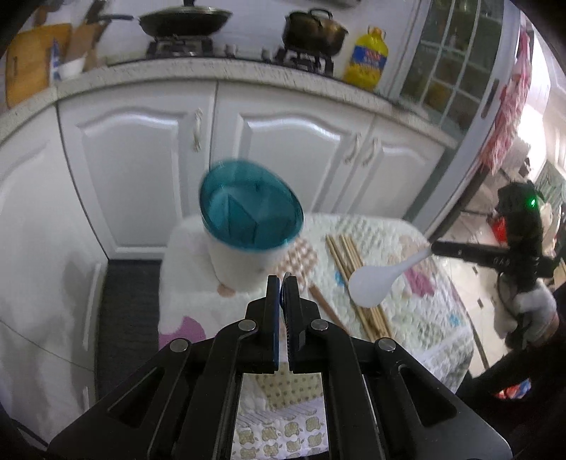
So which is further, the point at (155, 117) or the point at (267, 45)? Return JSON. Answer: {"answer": "point at (267, 45)"}
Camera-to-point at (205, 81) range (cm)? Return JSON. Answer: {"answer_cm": 38.1}
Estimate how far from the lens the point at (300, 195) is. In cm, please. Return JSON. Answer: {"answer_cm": 71.6}
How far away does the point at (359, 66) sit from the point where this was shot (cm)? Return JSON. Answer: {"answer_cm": 75.5}
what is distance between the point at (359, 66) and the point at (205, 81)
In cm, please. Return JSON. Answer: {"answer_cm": 78.8}
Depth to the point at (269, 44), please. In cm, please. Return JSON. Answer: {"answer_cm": 72.5}
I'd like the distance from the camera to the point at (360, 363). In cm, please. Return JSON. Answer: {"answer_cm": 6.2}
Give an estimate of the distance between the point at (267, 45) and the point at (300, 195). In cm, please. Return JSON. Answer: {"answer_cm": 74.0}
